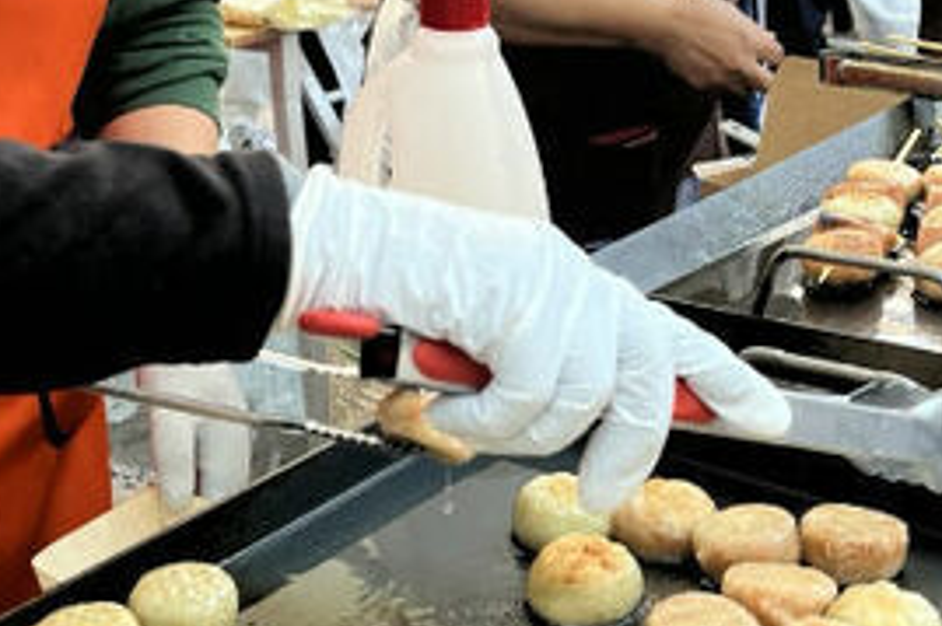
**Question:** Which is closer: the white squeeze bottle at pixel (446, 106), the white glove at pixel (520, 330)? Return JSON.
**Answer:** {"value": "white glove"}

**Question:** Depth check: is the spot at (365, 281) in front of the spot at (5, 431) from the camera's point of view? Return JSON.
**Answer:** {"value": true}

**Question:** How far from the camera would you say the spot at (253, 243) is, in cm? Return JSON.
**Answer:** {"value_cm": 76.5}

